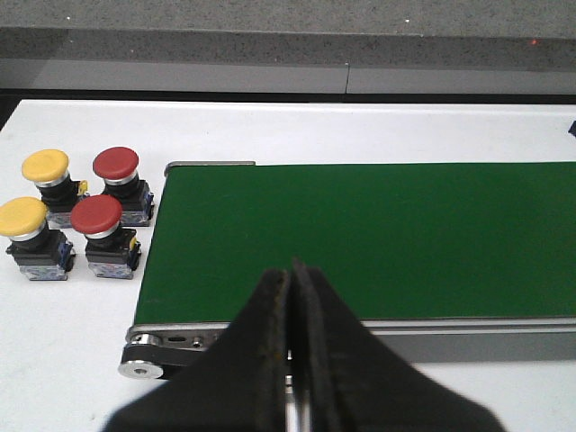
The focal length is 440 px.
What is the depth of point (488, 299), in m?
0.304
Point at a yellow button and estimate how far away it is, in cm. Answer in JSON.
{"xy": [22, 215], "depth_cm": 33.9}
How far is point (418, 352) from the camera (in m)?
0.328
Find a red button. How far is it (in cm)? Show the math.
Location: (117, 162)
Endpoints: (93, 163), (138, 163)
Size in the image = 138 - 93 = 45 px
True size ≈ 3.7 cm
Distance = focal length * true size / size in the image = 440 * 3.7 / 45 = 36.2 cm
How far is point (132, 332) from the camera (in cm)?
28.5
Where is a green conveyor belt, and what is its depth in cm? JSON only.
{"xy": [423, 240], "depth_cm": 33.7}
